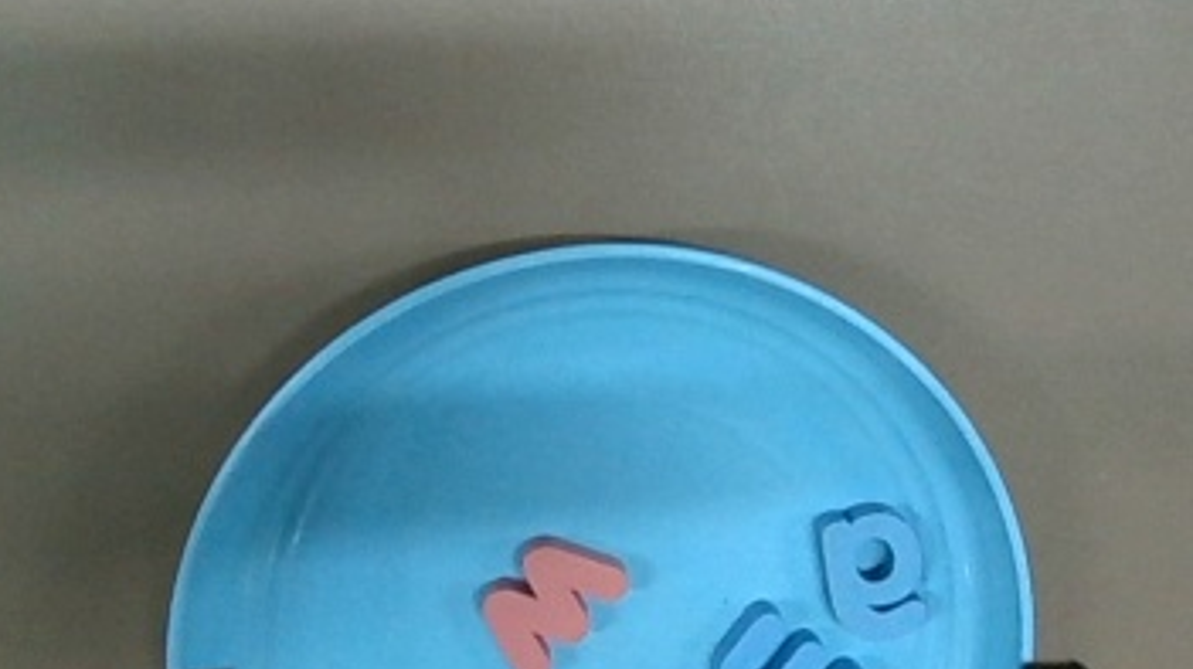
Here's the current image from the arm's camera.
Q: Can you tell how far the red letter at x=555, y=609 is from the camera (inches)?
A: 12 inches
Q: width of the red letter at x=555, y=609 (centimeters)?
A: 2 centimeters
